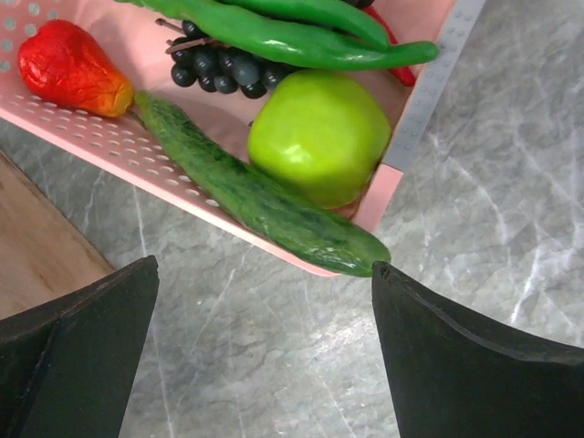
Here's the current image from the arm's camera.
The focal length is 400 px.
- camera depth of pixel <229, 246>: 31.2 cm
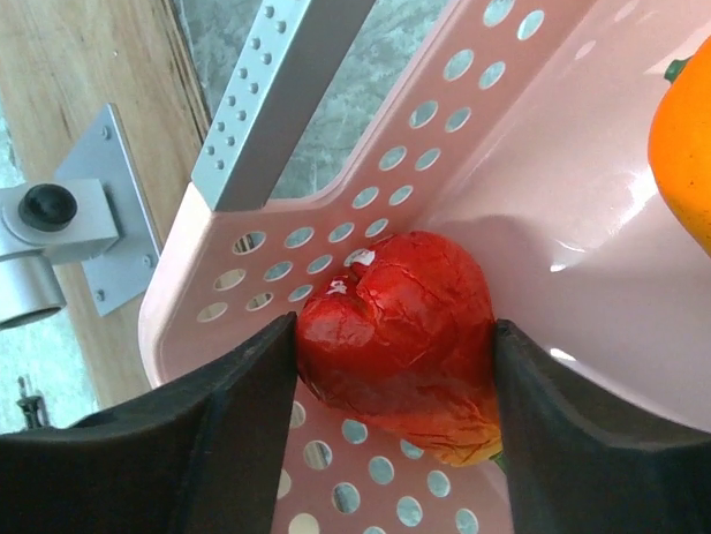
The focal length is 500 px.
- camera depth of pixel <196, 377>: 10.0 cm
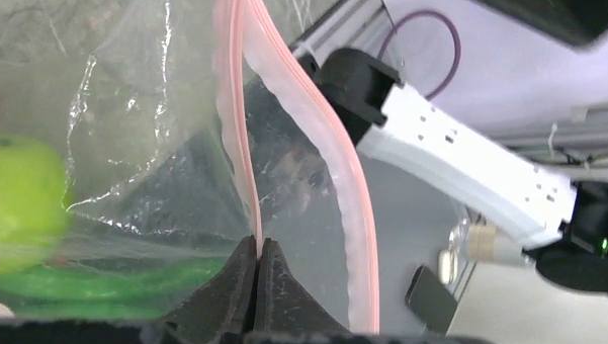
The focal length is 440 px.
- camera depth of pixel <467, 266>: 83.8 cm
